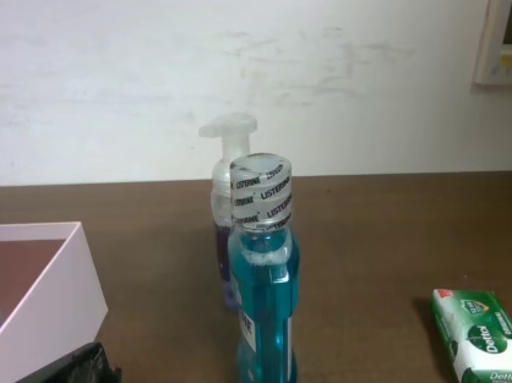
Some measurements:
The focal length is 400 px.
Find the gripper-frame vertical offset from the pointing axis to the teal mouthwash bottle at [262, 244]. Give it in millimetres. down: 25 mm
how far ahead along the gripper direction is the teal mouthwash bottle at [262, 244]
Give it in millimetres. about 108 mm
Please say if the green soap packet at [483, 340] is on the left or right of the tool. right
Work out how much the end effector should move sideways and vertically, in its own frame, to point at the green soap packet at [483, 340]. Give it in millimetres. right: 134 mm; down: 130 mm
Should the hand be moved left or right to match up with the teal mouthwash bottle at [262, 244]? left
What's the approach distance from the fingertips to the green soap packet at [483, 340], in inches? about 6 in
